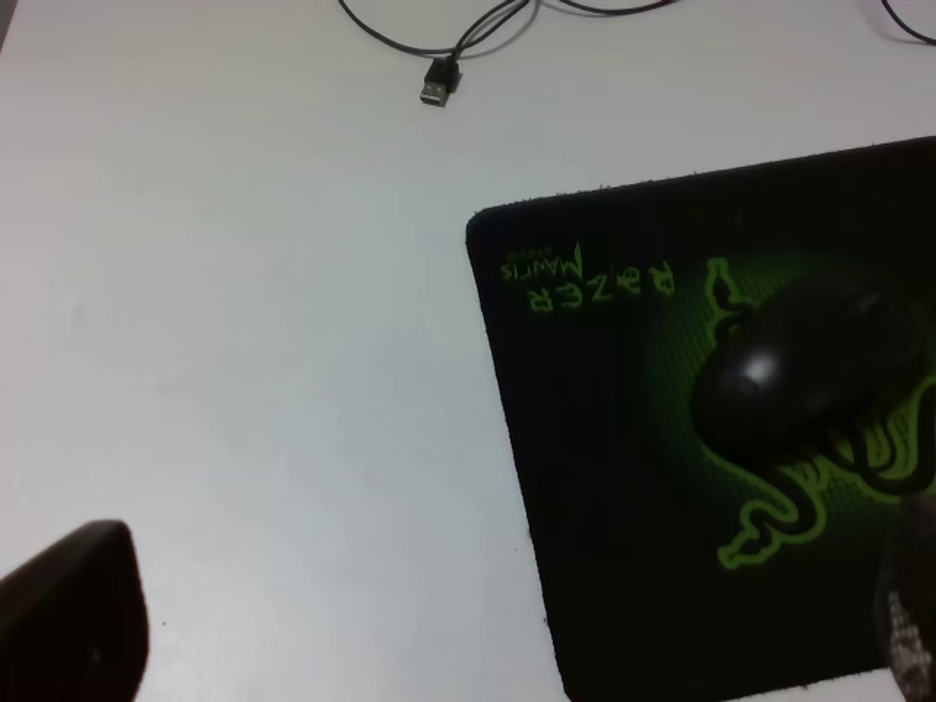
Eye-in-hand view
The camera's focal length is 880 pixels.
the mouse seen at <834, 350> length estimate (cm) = 11.2
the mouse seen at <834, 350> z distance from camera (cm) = 36.3
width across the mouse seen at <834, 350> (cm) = 5.9
